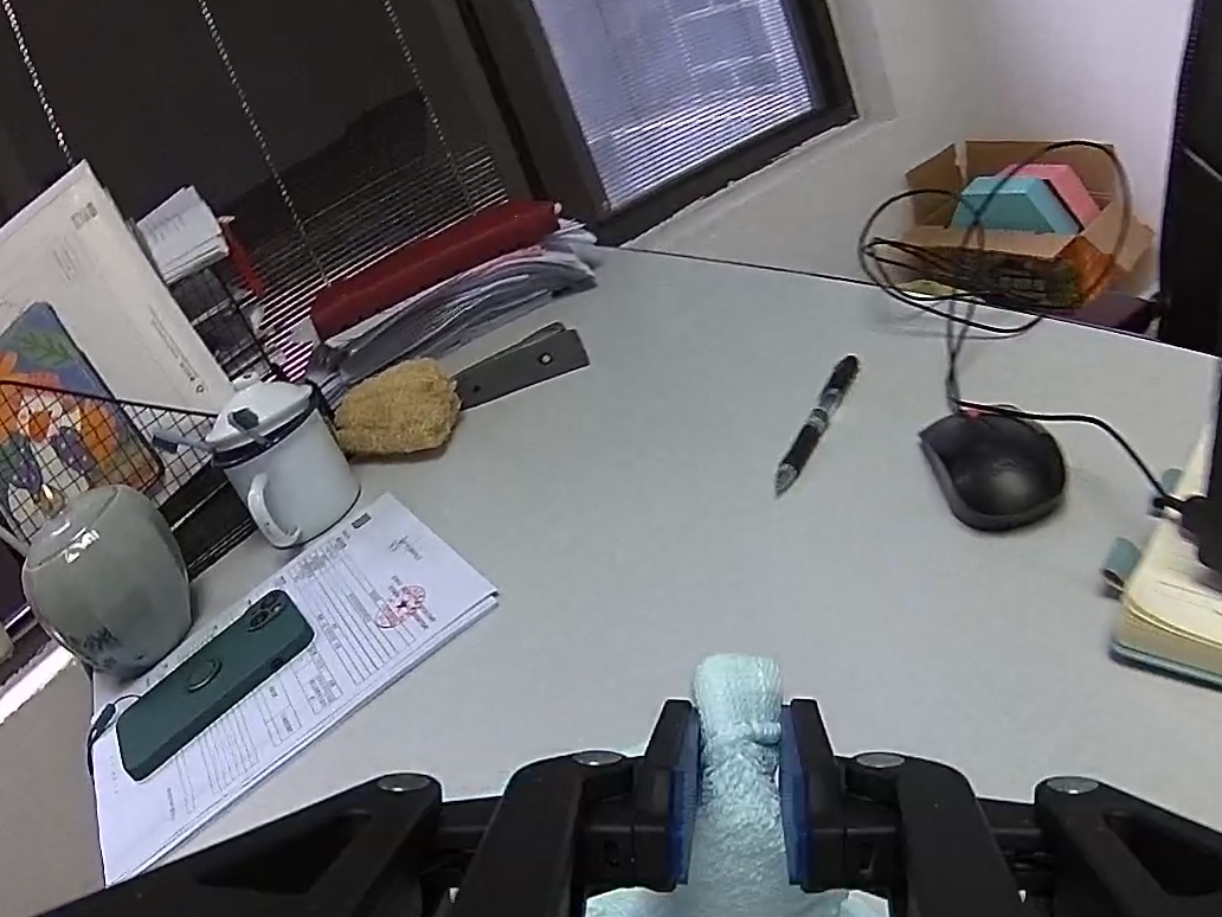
Query: If the photo were cut vertically halfway between the mouse and the jar, would the mouse be on the right or left piece?
Result: right
Query: Of two statements, 'the jar is left of the centre' and 'the jar is right of the centre', which is true, the second or the first?
Result: the first
Query: Does a leftward nudge carry the mug toward the centre or away from the centre of the image?
Result: away from the centre
Query: Suppose each object is pasted where the other one was. Is the mug now to the right or left of the mouse?
Result: right
